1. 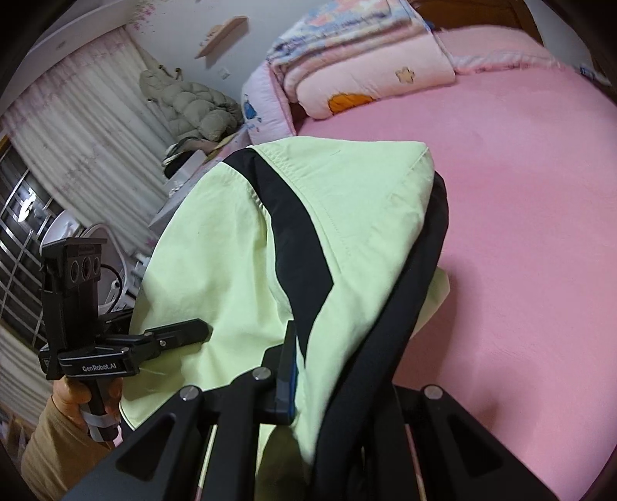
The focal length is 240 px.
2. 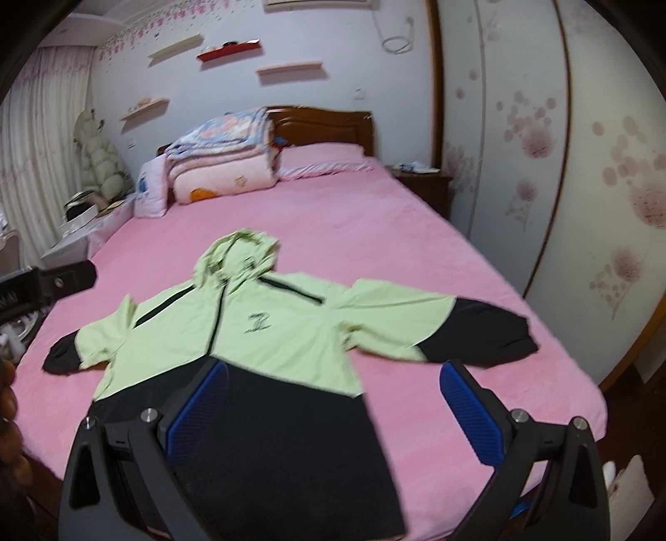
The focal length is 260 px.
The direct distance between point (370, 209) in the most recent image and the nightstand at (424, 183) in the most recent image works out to 0.936m.
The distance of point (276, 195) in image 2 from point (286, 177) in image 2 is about 0.325m.
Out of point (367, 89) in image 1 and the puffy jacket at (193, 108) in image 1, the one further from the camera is the puffy jacket at (193, 108) in image 1.
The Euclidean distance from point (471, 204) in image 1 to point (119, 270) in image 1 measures 1.401m.
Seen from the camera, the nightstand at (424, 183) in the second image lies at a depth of 1.640m.
